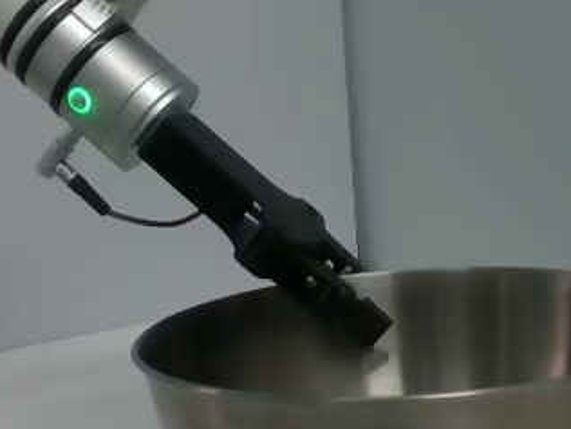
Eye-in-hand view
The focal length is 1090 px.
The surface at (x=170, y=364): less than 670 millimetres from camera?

yes

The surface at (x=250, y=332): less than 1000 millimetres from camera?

yes

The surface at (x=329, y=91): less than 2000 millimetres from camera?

yes

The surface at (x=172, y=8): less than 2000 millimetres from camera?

yes

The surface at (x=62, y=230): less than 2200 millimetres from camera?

yes

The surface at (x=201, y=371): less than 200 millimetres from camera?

no

